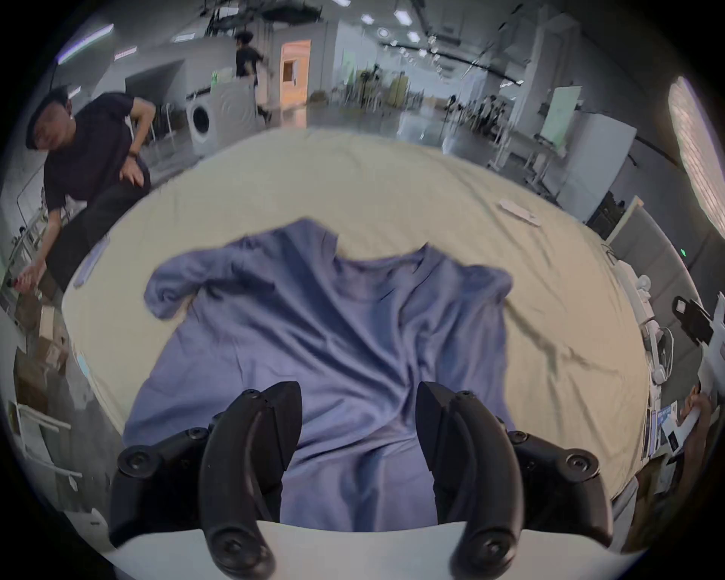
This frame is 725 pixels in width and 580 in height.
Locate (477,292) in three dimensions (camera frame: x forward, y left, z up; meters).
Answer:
(0.264, -0.155, -0.001)

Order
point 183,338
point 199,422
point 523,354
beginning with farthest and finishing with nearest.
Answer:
point 523,354 > point 183,338 > point 199,422

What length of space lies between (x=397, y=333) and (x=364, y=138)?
695 millimetres

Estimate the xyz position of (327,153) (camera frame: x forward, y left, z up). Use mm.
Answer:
(495, 94, 368)

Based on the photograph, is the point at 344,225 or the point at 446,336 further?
the point at 344,225

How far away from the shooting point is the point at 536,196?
2.022ft

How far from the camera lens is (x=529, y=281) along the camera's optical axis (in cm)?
30.8

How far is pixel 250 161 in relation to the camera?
44.5cm

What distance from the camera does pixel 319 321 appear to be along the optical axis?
0.210 m

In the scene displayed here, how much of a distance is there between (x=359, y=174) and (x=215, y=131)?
2150 mm

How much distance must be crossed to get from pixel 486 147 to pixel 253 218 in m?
4.654

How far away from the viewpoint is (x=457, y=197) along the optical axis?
43.6 centimetres

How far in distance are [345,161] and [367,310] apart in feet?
1.380

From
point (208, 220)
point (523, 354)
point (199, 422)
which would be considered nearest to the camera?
point (199, 422)

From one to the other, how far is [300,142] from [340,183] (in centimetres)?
32.4

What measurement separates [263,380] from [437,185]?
0.516 meters

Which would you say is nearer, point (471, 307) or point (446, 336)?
point (446, 336)

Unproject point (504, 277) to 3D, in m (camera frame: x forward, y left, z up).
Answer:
(0.279, -0.214, 0.020)

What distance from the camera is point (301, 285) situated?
8.84 inches

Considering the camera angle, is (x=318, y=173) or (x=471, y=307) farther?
(x=318, y=173)

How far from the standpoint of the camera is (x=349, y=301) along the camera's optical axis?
234mm

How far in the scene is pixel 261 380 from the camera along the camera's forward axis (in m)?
0.177

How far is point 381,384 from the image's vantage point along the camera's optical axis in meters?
0.183
